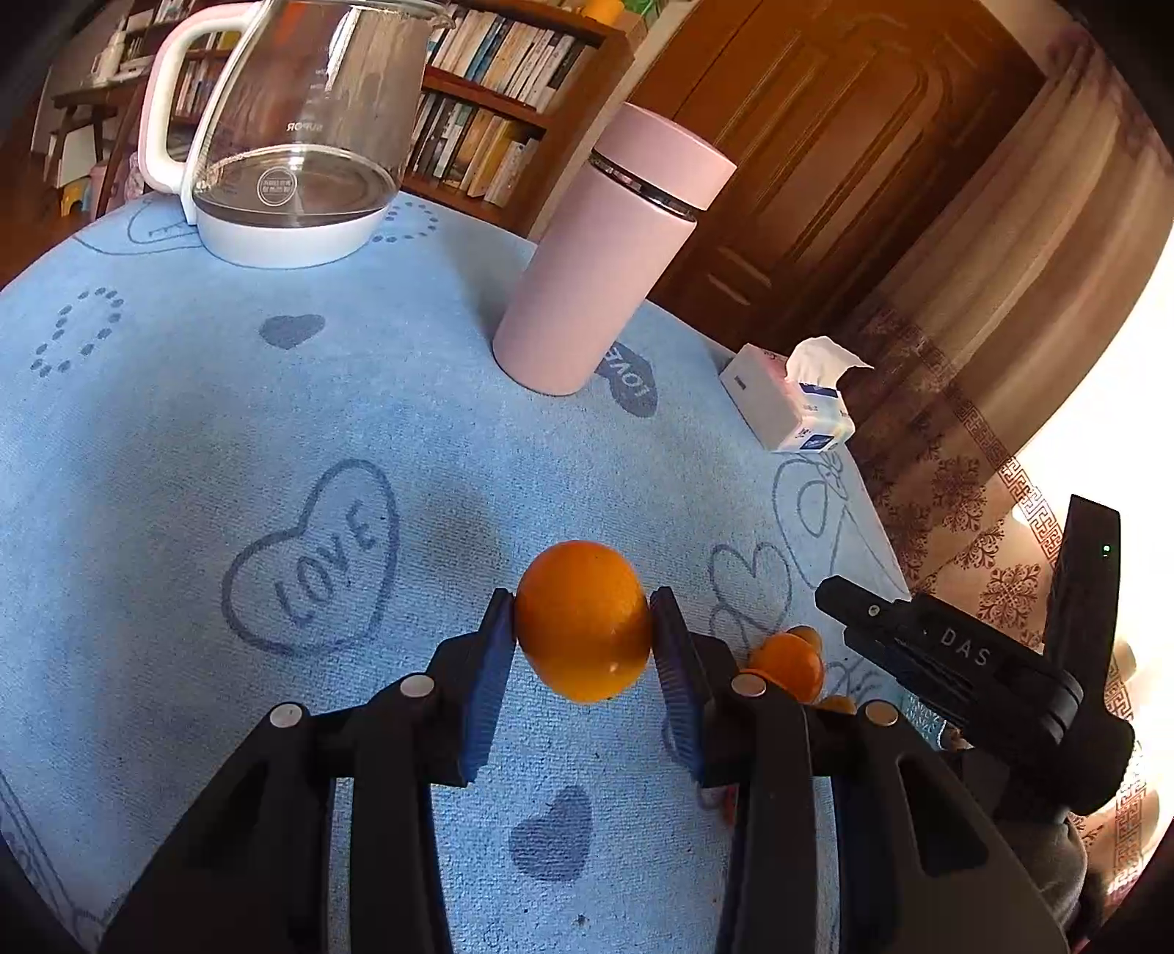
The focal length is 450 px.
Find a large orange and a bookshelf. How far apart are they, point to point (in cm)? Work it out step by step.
Large orange: pixel (580, 607), depth ≈ 10.5 cm
Bookshelf: pixel (556, 130), depth ≈ 77.6 cm
Difference across the image ≈ 81.6 cm
Depth difference = 77.6 - 10.5 = 67.1 cm
Total distance = sqrt(difference across the image^2 + depth difference^2) = sqrt(81.6^2 + 67.1^2) = 105.6 cm
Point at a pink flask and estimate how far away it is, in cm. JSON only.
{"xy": [629, 210], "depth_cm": 17.4}
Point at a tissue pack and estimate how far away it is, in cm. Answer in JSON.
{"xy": [789, 412], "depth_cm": 33.7}
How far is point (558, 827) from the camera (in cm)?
12.1
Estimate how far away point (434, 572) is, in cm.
15.8
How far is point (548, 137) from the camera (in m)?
0.773
